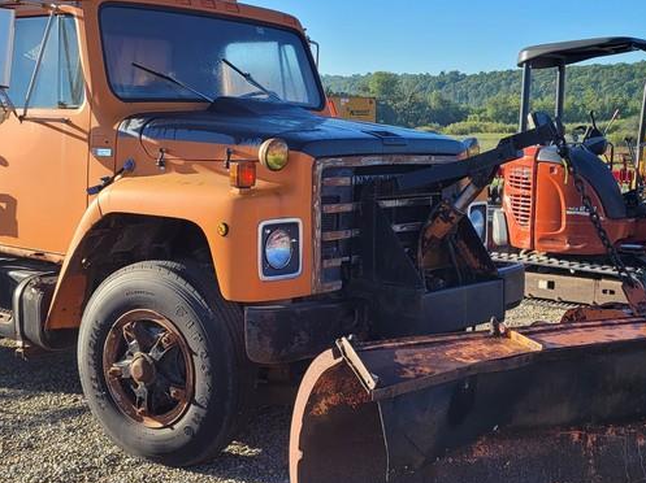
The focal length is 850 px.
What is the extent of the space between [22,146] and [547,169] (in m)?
4.89

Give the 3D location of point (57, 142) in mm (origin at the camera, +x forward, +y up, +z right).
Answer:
(5029, 578, -1549)

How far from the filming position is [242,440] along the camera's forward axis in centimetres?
478

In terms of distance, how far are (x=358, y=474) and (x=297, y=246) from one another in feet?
3.83

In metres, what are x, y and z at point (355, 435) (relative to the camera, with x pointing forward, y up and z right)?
(3.37, -0.77, 0.13)

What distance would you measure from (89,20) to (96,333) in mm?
1767

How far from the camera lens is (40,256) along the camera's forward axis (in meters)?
5.29

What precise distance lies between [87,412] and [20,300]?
2.62 ft

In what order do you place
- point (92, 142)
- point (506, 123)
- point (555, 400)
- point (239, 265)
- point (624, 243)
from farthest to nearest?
point (506, 123) → point (624, 243) → point (92, 142) → point (239, 265) → point (555, 400)

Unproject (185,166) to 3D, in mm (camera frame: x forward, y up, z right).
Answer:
(4444, 385, -713)

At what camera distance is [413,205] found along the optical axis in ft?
15.4

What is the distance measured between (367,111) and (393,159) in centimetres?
1146

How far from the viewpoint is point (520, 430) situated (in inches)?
127

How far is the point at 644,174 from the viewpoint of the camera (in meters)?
11.1

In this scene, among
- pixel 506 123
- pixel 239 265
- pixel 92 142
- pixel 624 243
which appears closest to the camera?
pixel 239 265

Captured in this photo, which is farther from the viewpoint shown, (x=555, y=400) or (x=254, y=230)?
(x=254, y=230)

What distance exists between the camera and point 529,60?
7239 millimetres

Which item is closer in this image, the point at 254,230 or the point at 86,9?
the point at 254,230

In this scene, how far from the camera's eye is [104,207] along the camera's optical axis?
177 inches

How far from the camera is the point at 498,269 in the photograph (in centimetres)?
514

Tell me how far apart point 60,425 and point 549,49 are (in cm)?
469

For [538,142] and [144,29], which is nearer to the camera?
[538,142]

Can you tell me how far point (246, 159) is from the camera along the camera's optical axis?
412 cm
